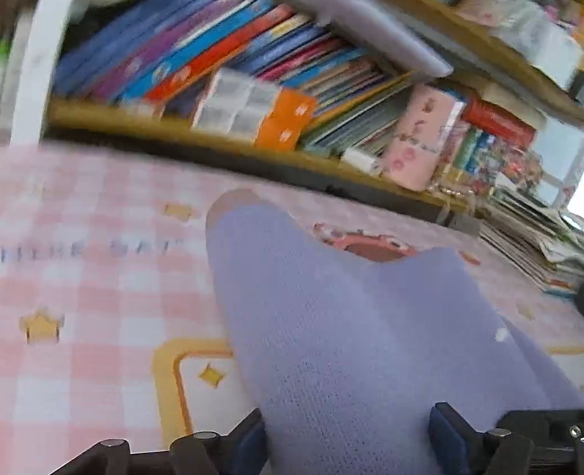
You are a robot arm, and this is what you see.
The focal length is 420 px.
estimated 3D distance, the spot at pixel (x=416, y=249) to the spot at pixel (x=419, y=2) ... 36 centimeters.
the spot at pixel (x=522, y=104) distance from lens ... 74 centimeters.
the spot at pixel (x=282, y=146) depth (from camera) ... 58 centimeters.
